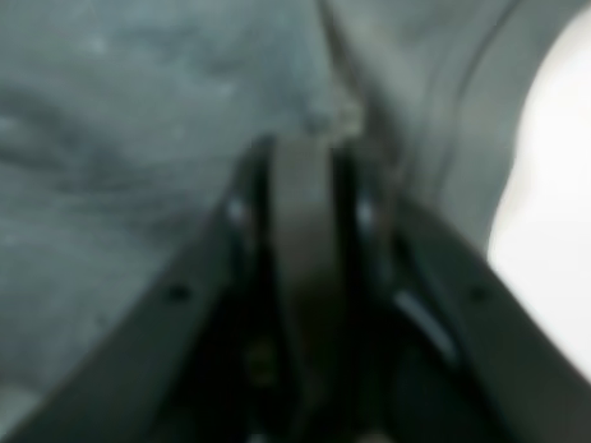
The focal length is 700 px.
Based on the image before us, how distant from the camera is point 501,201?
196 mm

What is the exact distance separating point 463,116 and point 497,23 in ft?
0.10

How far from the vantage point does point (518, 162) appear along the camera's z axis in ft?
0.66

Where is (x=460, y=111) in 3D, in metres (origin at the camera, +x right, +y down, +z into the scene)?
(0.048, -0.031, 0.199)

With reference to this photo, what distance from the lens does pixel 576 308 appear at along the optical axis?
191 millimetres

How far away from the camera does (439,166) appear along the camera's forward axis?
195mm

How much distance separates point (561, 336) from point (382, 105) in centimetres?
8.1

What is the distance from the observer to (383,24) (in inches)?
8.10

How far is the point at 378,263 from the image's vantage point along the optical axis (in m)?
0.09

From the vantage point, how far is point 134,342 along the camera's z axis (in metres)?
0.08

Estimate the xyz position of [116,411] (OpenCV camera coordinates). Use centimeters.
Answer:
(-1.6, 1.8, 6.6)

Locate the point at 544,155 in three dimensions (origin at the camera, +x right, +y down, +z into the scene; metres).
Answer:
(0.073, -0.019, 0.201)

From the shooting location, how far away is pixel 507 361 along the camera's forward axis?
7.1cm

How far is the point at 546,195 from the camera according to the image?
0.650ft
